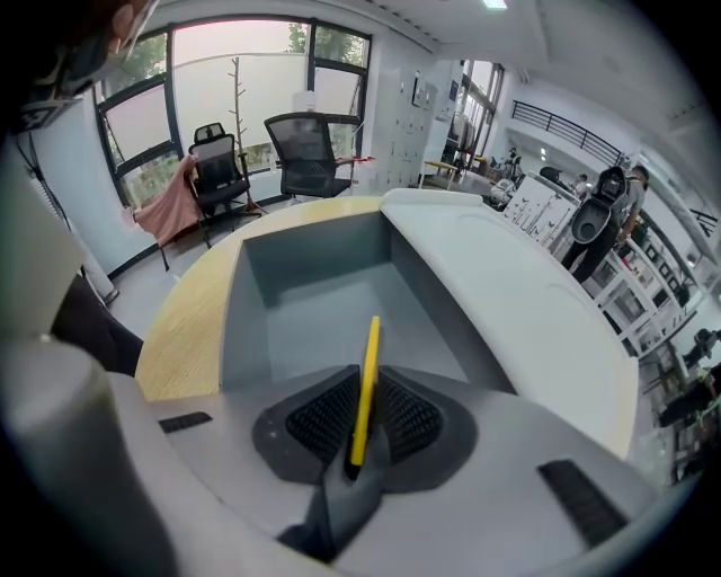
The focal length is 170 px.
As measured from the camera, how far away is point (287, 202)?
6.837 feet

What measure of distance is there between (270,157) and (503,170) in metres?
7.104

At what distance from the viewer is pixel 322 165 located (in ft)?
3.476

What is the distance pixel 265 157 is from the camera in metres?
1.895

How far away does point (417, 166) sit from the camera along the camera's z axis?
2675mm

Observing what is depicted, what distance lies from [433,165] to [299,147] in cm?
136.0

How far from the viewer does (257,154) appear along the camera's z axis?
5.941 feet

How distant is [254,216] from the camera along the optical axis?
5.901ft

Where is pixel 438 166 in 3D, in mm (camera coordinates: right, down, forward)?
(801, -1272, 1524)

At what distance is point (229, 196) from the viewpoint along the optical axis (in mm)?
1227

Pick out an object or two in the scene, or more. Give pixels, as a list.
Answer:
- yellow pencil (366, 371)
- open grey box (296, 282)

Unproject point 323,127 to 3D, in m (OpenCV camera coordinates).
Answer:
(-0.246, -0.949, 0.797)

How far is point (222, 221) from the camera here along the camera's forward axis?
169.6 centimetres
